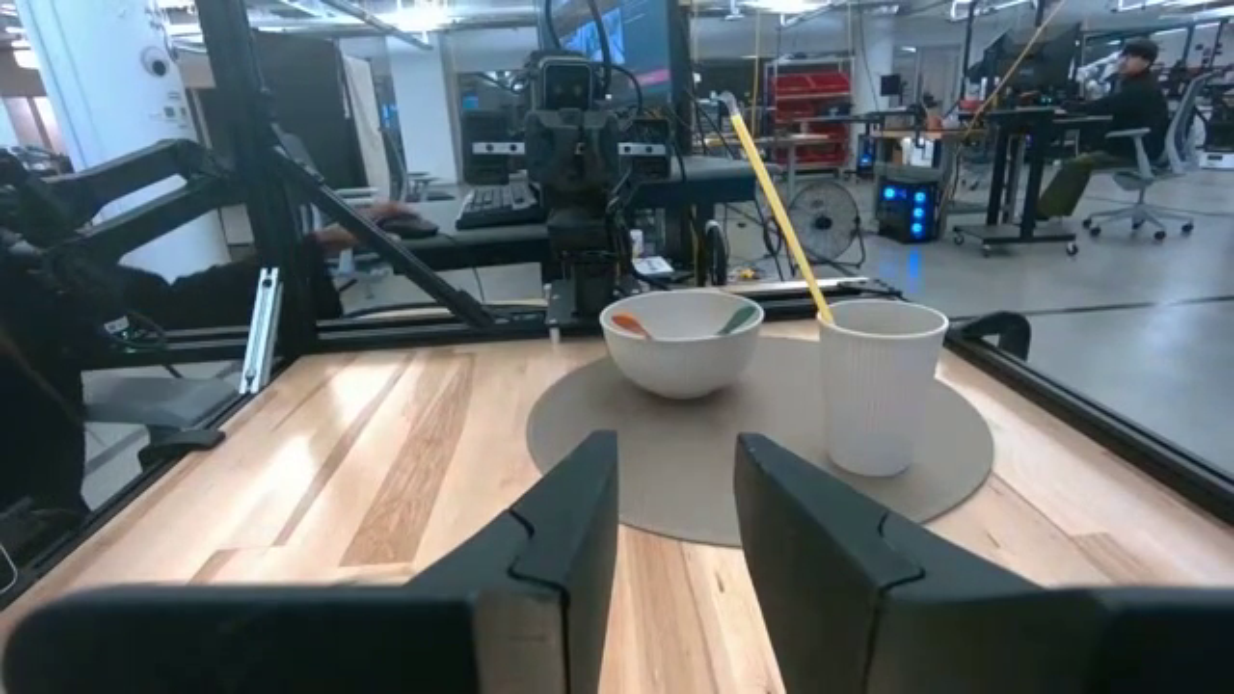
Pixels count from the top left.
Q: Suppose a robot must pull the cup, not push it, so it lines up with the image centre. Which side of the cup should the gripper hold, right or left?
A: Left
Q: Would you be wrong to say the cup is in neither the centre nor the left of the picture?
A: No
